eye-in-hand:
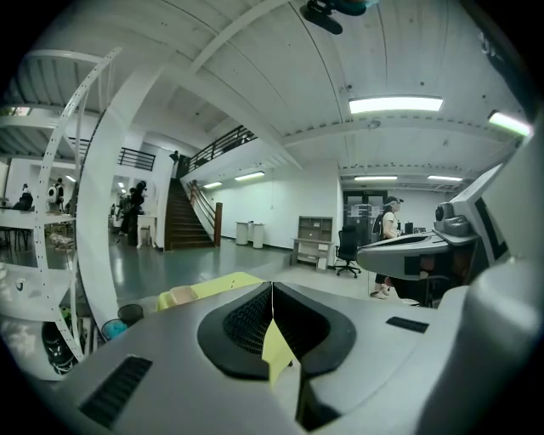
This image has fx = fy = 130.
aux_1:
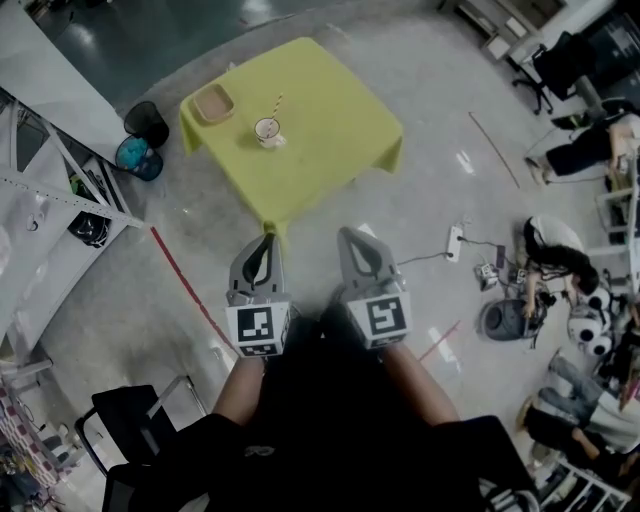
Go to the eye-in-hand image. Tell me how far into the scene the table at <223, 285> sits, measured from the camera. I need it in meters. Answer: 0.77 meters
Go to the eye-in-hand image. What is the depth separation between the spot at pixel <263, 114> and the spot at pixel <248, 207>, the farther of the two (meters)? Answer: 2.65 meters
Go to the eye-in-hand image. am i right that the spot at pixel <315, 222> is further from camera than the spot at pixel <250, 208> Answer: no
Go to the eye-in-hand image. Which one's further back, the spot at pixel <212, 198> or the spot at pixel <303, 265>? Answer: the spot at pixel <212, 198>
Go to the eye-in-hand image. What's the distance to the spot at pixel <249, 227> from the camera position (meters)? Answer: 4.30 meters
